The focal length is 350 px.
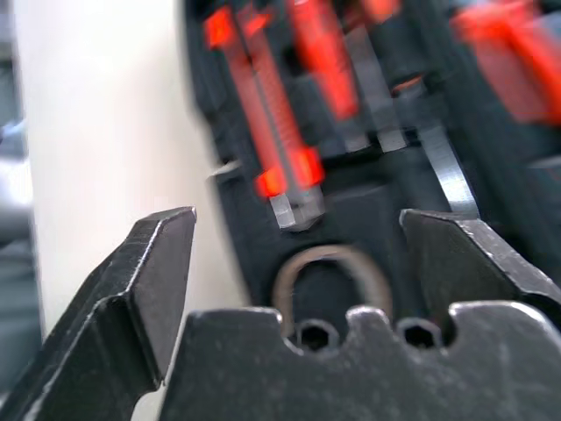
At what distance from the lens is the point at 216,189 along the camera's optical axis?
166mm

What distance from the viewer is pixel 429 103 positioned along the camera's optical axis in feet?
0.569

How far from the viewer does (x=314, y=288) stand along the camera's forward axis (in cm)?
15.4

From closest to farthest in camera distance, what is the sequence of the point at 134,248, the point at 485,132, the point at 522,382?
the point at 522,382 → the point at 134,248 → the point at 485,132

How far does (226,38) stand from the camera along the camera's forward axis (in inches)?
7.61

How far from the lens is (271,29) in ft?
0.634

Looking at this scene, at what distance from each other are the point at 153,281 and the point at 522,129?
0.176m

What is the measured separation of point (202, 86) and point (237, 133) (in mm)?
36

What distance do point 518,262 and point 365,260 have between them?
0.298 feet

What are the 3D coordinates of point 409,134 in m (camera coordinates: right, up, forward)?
(0.066, 0.037, 0.171)

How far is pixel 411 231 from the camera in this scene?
3.92 inches

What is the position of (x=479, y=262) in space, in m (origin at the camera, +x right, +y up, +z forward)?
(0.039, -0.010, 0.067)

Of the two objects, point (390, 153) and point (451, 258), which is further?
point (390, 153)

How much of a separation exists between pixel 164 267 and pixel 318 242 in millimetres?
95

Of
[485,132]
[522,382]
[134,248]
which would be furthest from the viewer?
[485,132]

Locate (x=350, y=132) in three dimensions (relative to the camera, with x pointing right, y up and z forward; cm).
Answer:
(3.6, 3.8, 17.3)

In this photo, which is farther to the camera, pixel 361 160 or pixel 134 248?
pixel 361 160

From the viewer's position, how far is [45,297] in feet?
0.558

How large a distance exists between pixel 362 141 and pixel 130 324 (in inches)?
5.51

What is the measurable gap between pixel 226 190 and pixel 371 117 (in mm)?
81

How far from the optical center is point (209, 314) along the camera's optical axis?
2.09 inches

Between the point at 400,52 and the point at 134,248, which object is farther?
the point at 400,52

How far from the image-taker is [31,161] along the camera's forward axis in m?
0.193
